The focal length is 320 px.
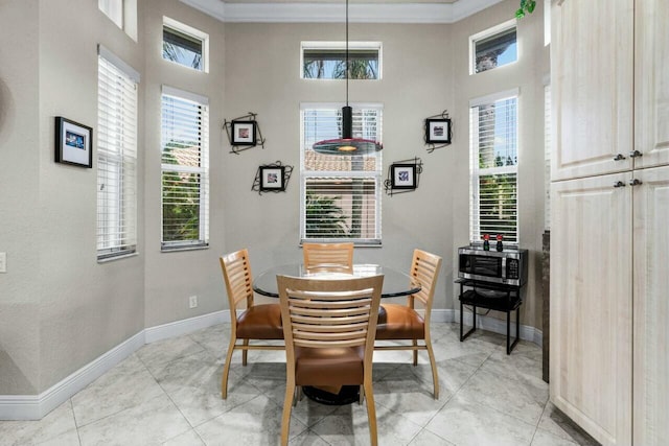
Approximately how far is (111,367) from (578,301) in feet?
11.2

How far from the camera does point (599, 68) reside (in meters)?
1.61

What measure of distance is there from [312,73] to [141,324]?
10.8ft

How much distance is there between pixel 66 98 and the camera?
2.22m

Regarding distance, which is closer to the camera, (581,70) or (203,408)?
(581,70)

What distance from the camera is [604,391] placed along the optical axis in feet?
5.23

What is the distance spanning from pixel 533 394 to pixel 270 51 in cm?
417

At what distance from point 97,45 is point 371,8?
9.16ft

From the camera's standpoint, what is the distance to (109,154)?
2.73 m

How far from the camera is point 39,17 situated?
2.00m

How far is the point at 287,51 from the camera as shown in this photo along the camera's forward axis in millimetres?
3744

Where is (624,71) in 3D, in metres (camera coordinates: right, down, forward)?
(1.36, -0.71, 1.49)

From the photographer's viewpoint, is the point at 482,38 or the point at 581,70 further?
the point at 482,38

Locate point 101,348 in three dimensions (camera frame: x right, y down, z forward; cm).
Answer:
(-188, 102, 258)

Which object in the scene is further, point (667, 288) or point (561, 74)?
point (561, 74)

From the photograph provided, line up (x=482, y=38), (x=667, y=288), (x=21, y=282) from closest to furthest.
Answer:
(x=667, y=288) → (x=21, y=282) → (x=482, y=38)

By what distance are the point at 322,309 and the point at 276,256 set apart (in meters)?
2.27

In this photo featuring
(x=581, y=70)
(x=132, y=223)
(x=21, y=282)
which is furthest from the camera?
(x=132, y=223)

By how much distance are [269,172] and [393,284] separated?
84.2 inches

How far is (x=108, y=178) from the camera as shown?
2758 millimetres

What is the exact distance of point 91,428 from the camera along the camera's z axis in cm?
191

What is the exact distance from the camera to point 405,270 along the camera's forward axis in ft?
12.4

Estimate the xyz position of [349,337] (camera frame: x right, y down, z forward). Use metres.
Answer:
(0.08, 0.59, 1.63)
